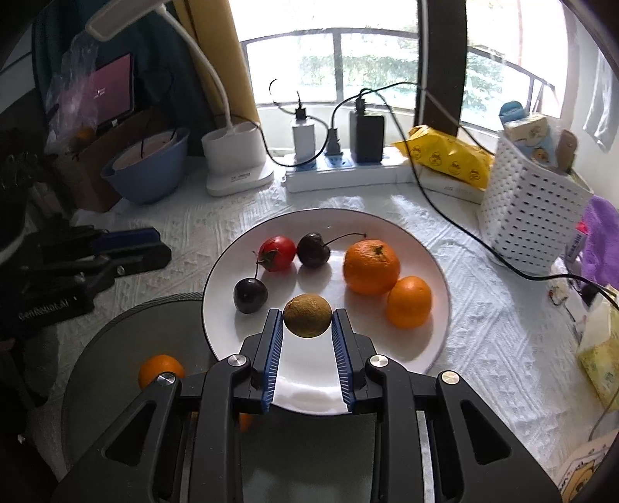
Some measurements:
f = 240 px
<question>Work out how much farther the spot at <190, 352> lies from the camera than the spot at <417, 408> does.</question>
<answer>Along the depth axis, the spot at <190, 352> lies beyond the spot at <417, 408> by 9.8 cm.</answer>
<question>Does the camera see the spot at <250, 304> from a shorter distance than the spot at <234, 118>? Answer yes or no.</question>
<answer>Yes.</answer>
<question>Can you measure the spot at <250, 304> to the spot at <417, 408>?</question>
<answer>The distance separating the spot at <250, 304> and the spot at <417, 408> is roughly 12.7 cm.</answer>
<question>Which object lies further away from the lens, the spot at <294, 441> or the spot at <487, 276>?</question>
<answer>For the spot at <294, 441> versus the spot at <487, 276>, the deeper object is the spot at <487, 276>.</answer>
